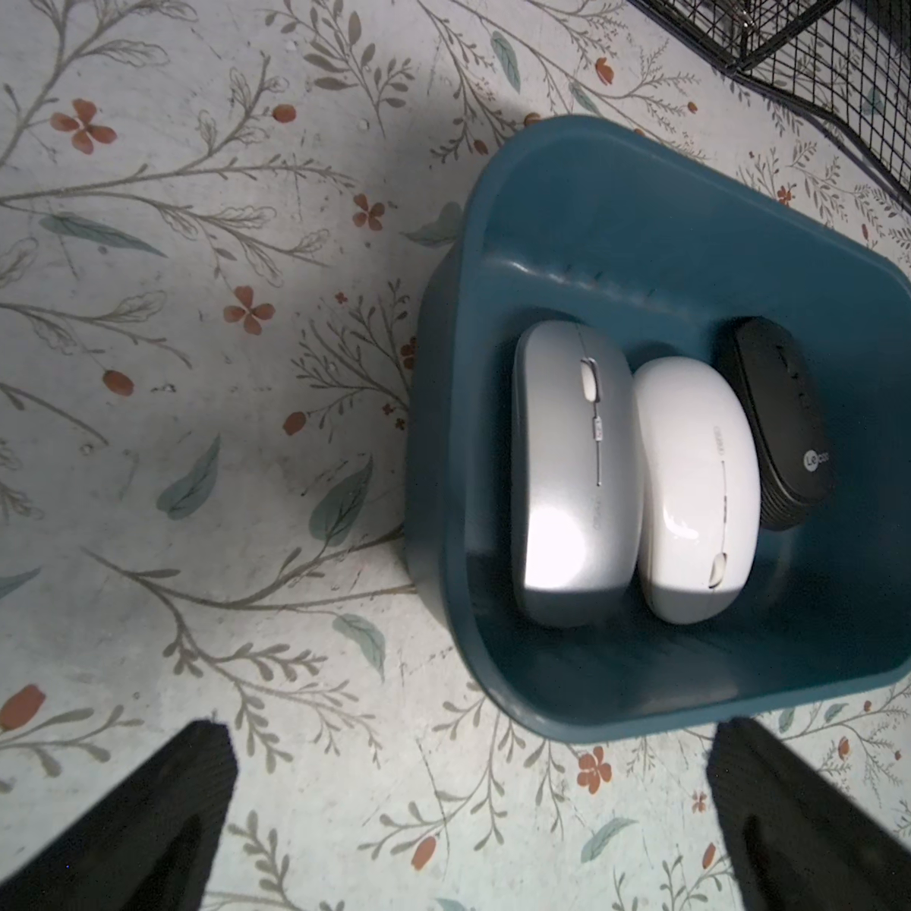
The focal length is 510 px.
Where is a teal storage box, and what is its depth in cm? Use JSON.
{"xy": [609, 235], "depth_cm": 19.4}
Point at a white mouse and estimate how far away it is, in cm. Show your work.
Pixel: (701, 463)
Opposite edges: (694, 360), (701, 619)
Apparent span = sqrt((701 - 694)^2 + (619 - 360)^2) = 259 px
Real span ≈ 10.5 cm
Distance = focal length * real span / apparent span = 510 * 10.5 / 259 = 20.7 cm
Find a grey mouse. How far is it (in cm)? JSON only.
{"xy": [574, 406], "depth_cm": 18.6}
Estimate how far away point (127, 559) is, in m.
0.146
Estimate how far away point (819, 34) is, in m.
0.309
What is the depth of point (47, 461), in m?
0.139
